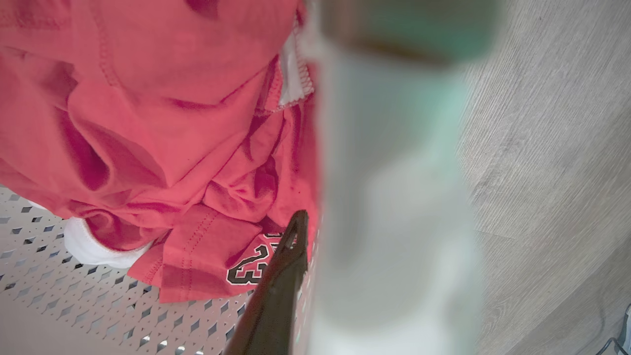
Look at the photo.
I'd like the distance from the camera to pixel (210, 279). Around 14.9 centimeters.
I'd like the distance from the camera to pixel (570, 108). Around 28.6 centimeters.
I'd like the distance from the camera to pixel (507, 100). Around 29.0 centimeters.
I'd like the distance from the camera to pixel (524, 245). Around 37.7 centimeters.
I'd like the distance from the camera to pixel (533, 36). Around 25.4 centimeters.
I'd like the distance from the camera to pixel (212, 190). Around 14.5 centimeters.
